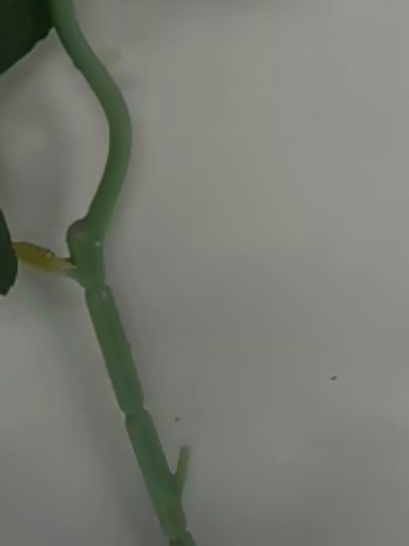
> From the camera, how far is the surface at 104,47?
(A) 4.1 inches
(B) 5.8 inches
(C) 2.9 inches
B
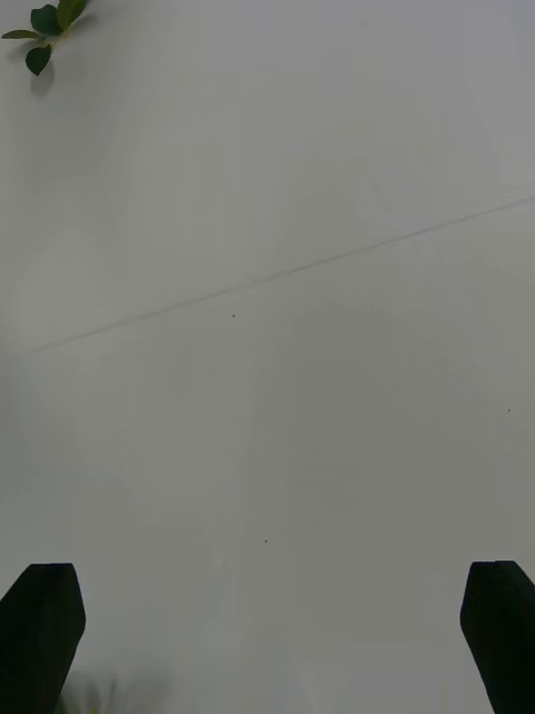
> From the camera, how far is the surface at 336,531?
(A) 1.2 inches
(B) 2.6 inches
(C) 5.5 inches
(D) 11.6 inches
D
